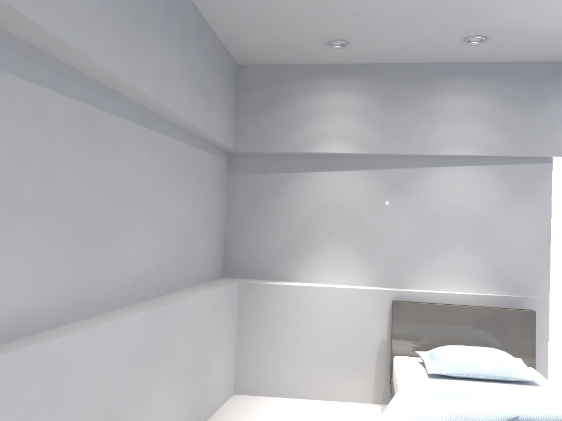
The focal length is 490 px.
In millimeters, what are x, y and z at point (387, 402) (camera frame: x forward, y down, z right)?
(3828, 1509, 840)

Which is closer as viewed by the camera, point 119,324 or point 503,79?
point 119,324

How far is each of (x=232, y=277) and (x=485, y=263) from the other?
2086 millimetres

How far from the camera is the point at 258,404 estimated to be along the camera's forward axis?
371cm

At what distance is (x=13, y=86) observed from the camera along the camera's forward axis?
1.73 metres

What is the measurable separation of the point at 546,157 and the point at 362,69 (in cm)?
161

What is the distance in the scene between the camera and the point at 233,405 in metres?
3.67

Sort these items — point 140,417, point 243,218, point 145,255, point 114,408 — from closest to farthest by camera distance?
point 114,408 → point 140,417 → point 145,255 → point 243,218

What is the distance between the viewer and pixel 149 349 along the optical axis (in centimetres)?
255

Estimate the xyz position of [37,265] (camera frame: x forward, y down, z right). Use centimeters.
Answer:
(189, 21, -95)

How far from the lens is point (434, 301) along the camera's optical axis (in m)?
3.83

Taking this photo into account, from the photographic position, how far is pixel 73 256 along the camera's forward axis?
2.12 m

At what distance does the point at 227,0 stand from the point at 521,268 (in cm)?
295

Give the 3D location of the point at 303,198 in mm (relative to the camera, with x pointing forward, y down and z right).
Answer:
(4162, -101, 195)

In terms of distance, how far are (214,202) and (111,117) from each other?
5.46 feet

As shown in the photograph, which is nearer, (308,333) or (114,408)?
(114,408)

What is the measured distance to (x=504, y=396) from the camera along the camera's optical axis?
2644mm

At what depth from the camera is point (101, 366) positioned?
214 cm

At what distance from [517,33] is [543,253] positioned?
1.68 m

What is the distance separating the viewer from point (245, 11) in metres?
3.16

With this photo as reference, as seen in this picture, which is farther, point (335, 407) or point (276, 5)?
point (335, 407)

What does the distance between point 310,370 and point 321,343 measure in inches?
9.0

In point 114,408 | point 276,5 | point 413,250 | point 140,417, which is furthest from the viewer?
point 413,250
